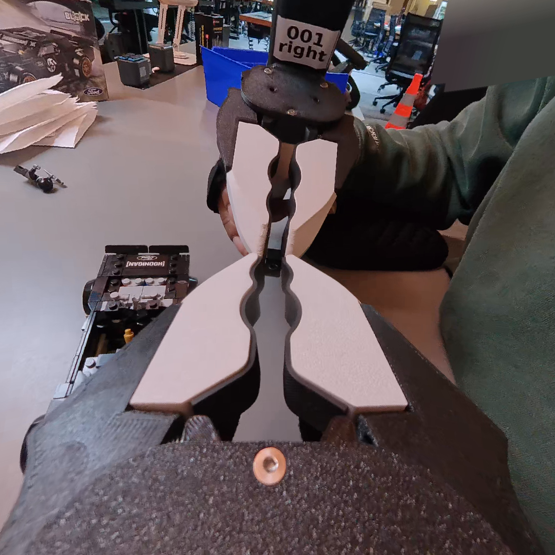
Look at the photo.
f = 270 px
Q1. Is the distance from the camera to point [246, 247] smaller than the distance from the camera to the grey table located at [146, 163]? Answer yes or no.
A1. Yes

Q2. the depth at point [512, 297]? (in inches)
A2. The depth is 7.4 in.

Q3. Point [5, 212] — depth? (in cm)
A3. Point [5, 212] sits about 27.0 cm away.

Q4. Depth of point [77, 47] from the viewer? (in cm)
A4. Depth: 44.5 cm.

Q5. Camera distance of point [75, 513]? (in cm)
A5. That's 4.2 cm.

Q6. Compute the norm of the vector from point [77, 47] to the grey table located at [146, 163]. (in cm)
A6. Just about 26.8 cm.

